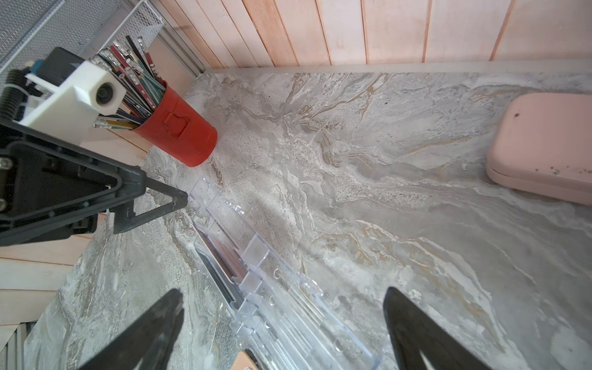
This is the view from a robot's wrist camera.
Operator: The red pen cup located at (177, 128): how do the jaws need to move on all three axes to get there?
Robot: Left 181 mm; up 9 mm; forward 284 mm.
